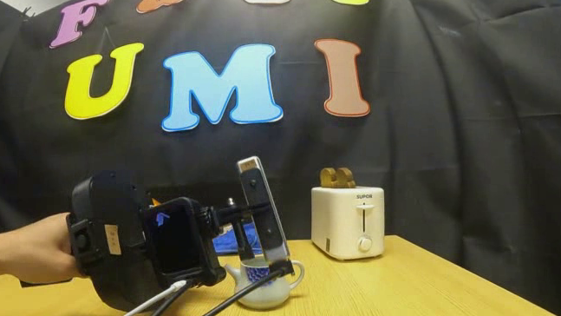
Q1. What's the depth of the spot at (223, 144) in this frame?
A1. 75.9 cm

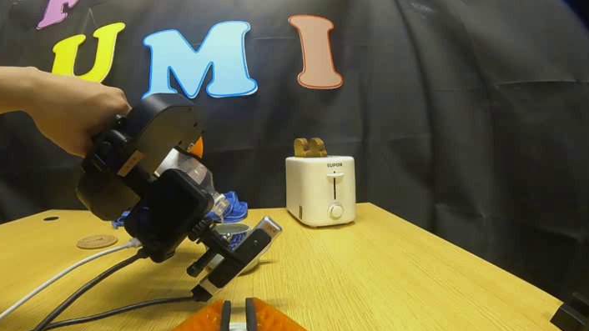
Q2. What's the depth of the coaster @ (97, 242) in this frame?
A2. 40.5 cm

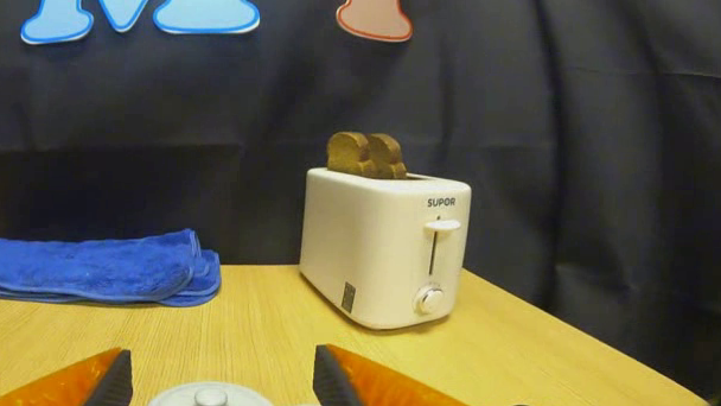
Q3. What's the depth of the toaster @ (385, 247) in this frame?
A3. 34.6 cm

